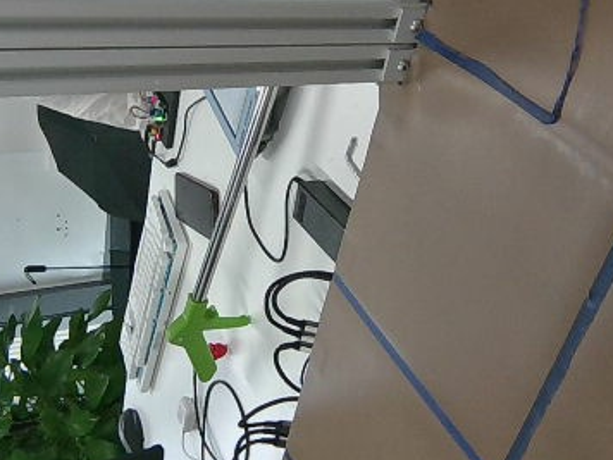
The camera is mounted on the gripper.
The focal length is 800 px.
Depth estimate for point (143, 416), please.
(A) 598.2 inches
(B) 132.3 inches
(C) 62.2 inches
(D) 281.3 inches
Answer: (C) 62.2 inches
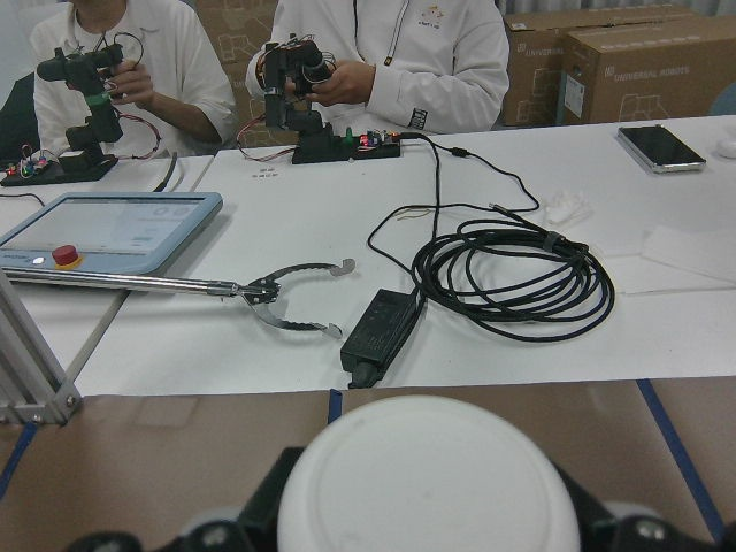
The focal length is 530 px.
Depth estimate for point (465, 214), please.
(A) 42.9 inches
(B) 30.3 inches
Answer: (B) 30.3 inches
